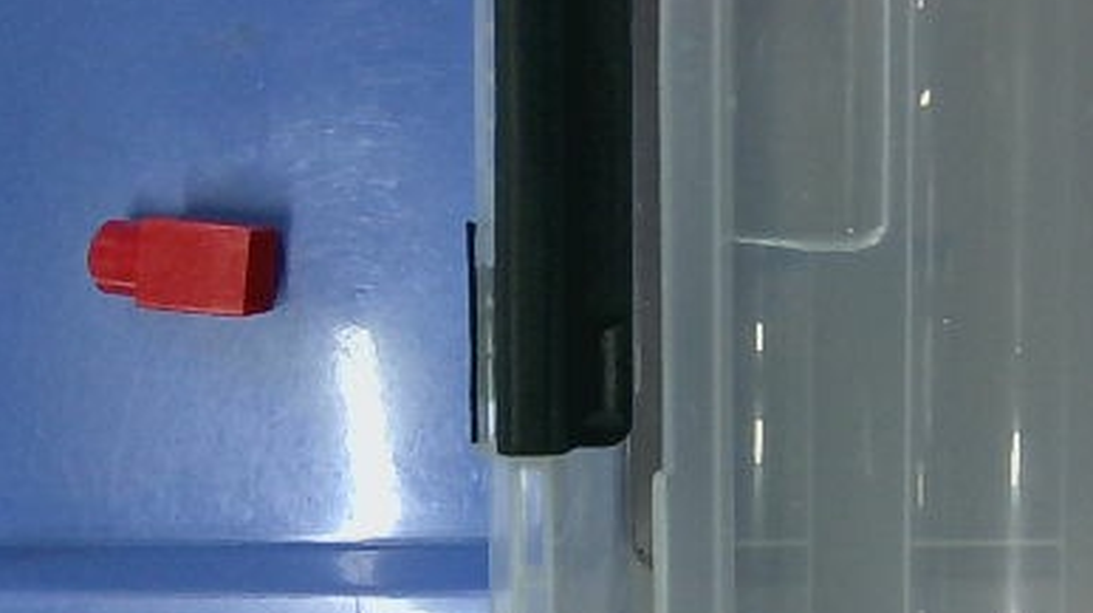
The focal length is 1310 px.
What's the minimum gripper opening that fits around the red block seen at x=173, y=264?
About 1.2 inches.
